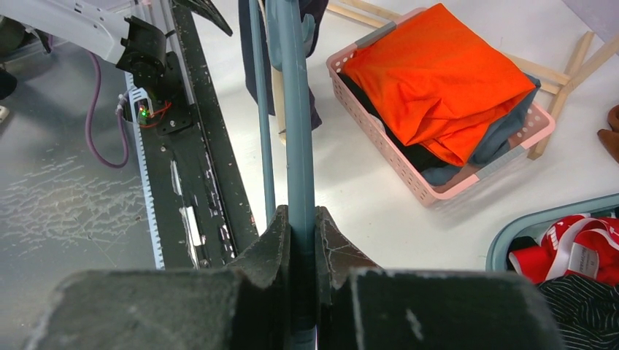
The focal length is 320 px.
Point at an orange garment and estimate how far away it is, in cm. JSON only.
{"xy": [441, 84], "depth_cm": 45.7}
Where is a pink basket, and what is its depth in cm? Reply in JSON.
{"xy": [538, 127], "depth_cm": 45.2}
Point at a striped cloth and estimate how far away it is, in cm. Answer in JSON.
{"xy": [581, 299], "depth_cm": 34.3}
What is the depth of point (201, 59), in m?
0.670
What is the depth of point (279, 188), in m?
0.540
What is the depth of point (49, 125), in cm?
64.1
